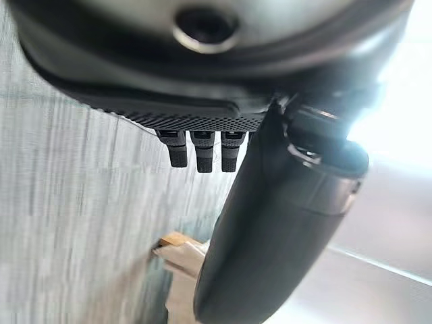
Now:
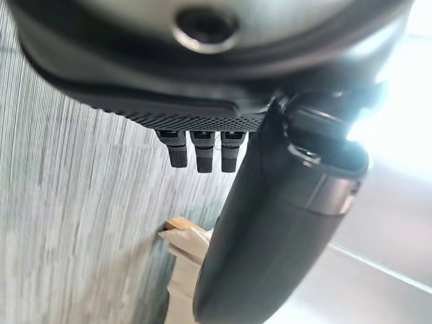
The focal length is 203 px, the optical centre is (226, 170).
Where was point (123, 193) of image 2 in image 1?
[114, 215]
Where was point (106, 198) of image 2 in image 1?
[98, 222]
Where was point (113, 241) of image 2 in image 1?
[107, 263]
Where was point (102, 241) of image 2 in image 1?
[96, 264]
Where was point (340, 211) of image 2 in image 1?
on the gripper
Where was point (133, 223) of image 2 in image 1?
[126, 244]
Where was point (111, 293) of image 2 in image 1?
[108, 317]
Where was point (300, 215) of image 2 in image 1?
on the gripper
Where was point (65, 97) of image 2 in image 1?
[52, 128]
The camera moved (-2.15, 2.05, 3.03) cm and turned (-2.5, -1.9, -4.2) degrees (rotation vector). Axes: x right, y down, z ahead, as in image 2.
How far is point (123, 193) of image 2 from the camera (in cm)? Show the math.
In image 1: (114, 215)
Lens distortion: small
Corrected for the turn = (114, 215) rotated by (2.5, 1.9, 4.2) degrees = (121, 197)
Shift in y = 197 - 193 = 4 px, too small to triangulate
Depth ≈ 87.3 cm
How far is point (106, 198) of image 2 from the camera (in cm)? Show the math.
In image 1: (98, 222)
Lens distortion: small
Corrected for the turn = (98, 222) rotated by (2.5, 1.9, 4.2) degrees = (105, 203)
Shift in y = 203 - 198 = 5 px, too small to triangulate
Depth ≈ 81.5 cm
